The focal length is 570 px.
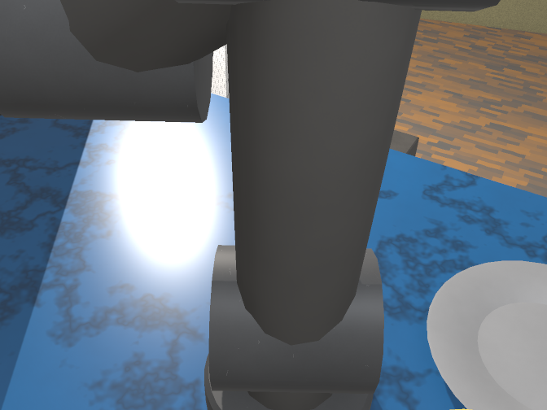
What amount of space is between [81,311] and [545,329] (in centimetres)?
44.9

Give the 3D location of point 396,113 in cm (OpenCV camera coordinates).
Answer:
(5.8, -4.3, 26.8)

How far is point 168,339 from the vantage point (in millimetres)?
531

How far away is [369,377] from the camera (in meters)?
0.387

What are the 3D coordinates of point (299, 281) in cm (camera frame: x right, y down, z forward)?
(1.5, 4.4, 32.3)

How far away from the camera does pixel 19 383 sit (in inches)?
19.32

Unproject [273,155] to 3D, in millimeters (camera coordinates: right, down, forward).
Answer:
(0, -22, 259)

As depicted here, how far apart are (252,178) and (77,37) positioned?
11.3 centimetres

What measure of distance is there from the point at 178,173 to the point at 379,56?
21.36 inches

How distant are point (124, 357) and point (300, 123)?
355 mm

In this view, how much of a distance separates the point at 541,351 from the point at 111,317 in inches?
16.02

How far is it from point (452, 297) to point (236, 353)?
27.6 cm

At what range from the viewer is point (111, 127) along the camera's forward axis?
82.4cm

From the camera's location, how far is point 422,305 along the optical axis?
57.2 centimetres

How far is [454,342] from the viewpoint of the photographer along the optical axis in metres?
0.523

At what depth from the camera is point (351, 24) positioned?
0.206 metres

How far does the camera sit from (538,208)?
700 mm

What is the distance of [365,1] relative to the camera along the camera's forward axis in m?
0.200
